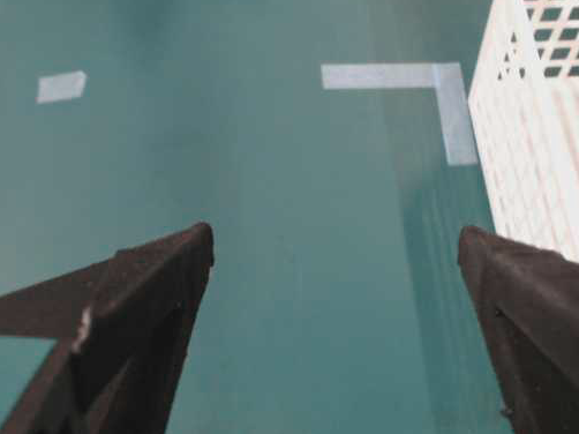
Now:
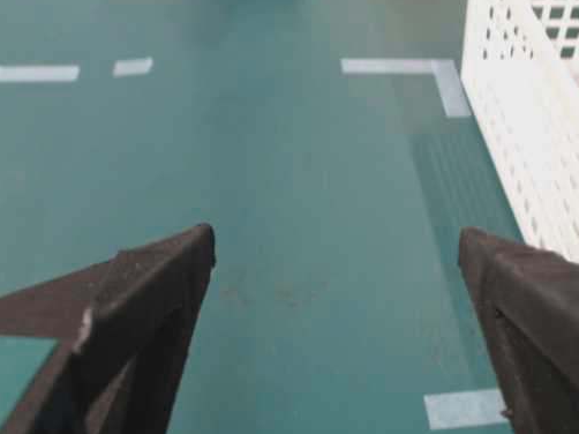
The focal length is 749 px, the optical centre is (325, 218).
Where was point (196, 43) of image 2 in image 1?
[140, 38]
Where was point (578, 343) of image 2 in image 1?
on the gripper
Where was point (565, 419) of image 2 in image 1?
on the gripper
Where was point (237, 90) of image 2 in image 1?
[192, 124]
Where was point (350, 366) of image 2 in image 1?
out of view
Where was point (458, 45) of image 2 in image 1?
[467, 36]
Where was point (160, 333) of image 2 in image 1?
on the gripper
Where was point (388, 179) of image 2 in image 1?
[374, 273]
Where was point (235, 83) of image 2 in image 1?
[191, 111]
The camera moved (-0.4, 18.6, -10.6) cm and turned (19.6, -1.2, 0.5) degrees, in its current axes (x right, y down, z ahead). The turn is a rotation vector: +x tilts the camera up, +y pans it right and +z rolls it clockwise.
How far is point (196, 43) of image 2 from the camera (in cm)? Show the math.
Match in image 1: (140, 38)
Lens distortion: small
Without the rotation = (140, 38) rotated by (-19.6, 1.2, -0.5) degrees = (160, 300)
Shift in y = 300 - 43 = 257 px
Pixels from centre = 300 - 218 = 82 px
Depth = (focal length * move down - pixels from centre * move ahead) / shift = (749 * 18.6 - 82 * (-10.6)) / 257 = (13931.4 - (-869.2)) / 257 = 14800.6 / 257 = 57.6 cm
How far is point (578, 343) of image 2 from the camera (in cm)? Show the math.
Match in image 1: it moves with the camera, so can't triangulate
Depth ~ 10.1 cm
